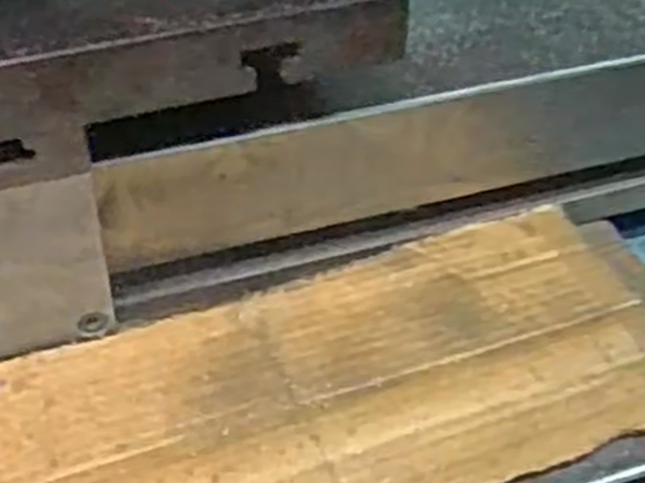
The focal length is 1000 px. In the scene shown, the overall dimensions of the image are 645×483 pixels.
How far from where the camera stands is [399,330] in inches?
19.00

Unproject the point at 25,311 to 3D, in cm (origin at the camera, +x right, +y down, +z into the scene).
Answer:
(-13.2, 3.1, 44.0)

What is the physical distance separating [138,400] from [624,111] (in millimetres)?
297

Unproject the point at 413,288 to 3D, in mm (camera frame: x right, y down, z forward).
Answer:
(45, 23, 504)

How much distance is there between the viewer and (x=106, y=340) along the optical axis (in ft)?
1.52

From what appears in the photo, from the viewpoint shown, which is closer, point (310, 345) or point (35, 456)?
point (35, 456)

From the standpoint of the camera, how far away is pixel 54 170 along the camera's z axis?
1.322 feet

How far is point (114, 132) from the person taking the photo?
0.41 m

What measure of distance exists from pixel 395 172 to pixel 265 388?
0.13 metres

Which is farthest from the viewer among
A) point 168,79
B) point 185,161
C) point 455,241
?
point 455,241

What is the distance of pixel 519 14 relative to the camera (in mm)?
536

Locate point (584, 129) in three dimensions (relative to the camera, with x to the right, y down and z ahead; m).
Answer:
(0.139, -0.060, 0.532)

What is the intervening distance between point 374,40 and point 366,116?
0.203ft

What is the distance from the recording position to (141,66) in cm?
38.4

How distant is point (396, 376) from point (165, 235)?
0.13 meters

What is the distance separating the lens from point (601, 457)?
17.06 inches

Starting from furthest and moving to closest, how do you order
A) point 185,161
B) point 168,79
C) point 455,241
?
point 455,241
point 185,161
point 168,79

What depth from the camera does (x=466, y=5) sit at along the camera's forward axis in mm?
538

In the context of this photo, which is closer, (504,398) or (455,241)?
(504,398)

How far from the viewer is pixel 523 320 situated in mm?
491

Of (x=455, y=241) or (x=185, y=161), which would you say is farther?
(x=455, y=241)

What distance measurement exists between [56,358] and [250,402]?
92 millimetres

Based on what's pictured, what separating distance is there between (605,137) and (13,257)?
1.047ft
